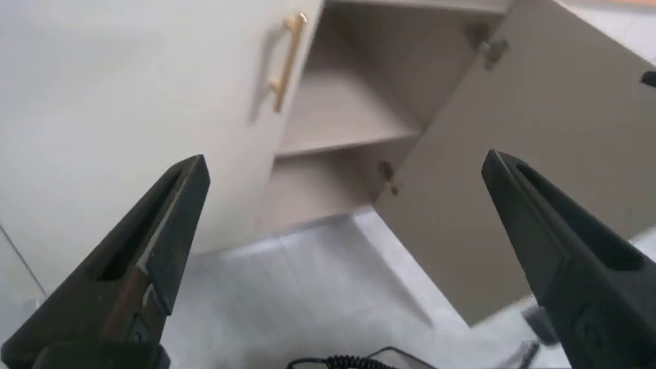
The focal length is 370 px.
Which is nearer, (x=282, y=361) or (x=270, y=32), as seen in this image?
(x=270, y=32)

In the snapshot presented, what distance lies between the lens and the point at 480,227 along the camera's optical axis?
2.537 ft

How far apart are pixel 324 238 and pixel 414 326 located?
0.352 m

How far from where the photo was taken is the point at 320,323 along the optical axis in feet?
3.084

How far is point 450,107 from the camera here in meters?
0.741

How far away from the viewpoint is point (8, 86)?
352mm

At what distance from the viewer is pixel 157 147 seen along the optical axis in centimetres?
50.2

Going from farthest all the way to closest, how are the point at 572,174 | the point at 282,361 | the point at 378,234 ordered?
the point at 378,234 > the point at 282,361 > the point at 572,174

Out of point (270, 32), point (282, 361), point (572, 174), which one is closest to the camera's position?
point (270, 32)

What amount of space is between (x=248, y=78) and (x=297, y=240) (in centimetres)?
64.6

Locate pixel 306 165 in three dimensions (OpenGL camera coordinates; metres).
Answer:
(-0.053, 0.048, -0.920)

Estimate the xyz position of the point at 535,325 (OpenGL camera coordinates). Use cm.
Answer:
(65.2, -44.3, -117.8)

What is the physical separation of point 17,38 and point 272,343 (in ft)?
2.480

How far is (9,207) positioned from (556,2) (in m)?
0.812

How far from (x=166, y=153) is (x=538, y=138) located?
0.588 metres

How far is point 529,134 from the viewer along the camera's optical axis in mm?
631

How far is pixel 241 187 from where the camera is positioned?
666 mm

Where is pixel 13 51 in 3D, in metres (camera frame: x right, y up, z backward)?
(-0.289, 0.122, -0.330)

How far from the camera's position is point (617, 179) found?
556 mm

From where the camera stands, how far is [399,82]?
0.836 m

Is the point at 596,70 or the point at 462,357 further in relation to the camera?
the point at 462,357

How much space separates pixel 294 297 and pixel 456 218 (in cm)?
44.5
